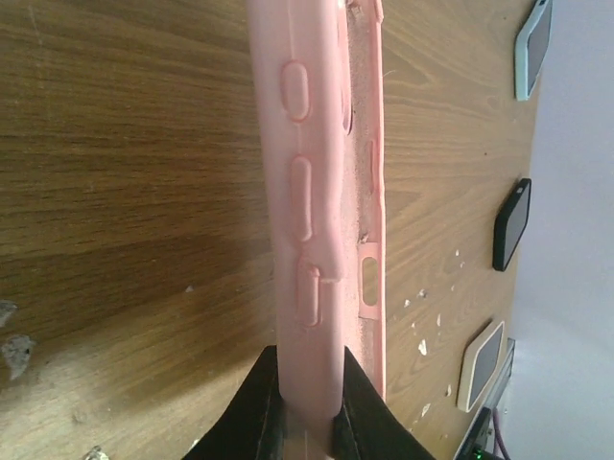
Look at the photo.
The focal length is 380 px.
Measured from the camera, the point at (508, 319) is sixty-two centimetres away.
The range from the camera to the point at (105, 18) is eight centimetres.
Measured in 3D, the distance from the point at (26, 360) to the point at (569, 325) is seventy-seven centimetres.
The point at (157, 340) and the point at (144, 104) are six centimetres apart.
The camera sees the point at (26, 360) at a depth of eight centimetres.
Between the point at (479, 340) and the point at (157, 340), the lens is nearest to the point at (157, 340).
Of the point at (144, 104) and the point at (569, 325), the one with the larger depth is the point at (569, 325).
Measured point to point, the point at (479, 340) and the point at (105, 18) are forty-five centimetres apart.
